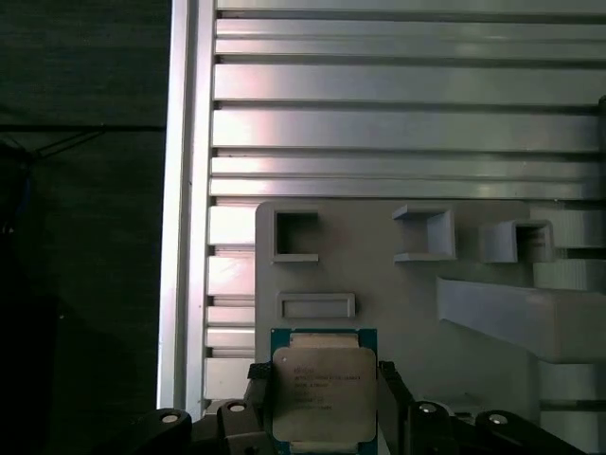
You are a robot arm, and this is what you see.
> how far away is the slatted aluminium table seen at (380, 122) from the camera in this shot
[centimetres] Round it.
31 centimeters
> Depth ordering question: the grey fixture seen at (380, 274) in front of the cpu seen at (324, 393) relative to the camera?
No
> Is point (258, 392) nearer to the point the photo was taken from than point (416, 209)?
Yes
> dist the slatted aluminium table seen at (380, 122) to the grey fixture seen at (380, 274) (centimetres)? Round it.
12 centimeters
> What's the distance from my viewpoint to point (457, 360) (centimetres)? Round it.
29 centimeters
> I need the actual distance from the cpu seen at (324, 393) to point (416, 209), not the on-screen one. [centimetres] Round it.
15 centimeters
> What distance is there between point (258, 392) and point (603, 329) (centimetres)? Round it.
14 centimeters
